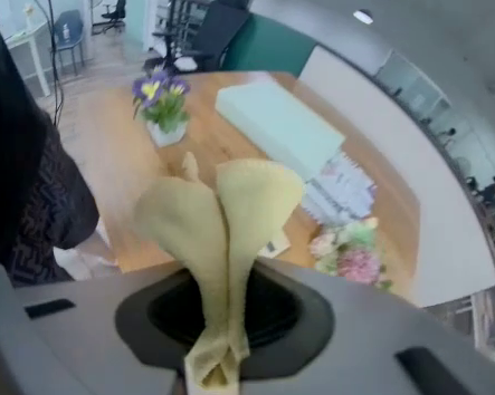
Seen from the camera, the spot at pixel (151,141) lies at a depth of 32 cm.
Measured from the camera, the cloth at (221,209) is 10 cm away.
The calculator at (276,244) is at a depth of 32 cm.
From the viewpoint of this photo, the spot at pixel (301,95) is 71 cm away.
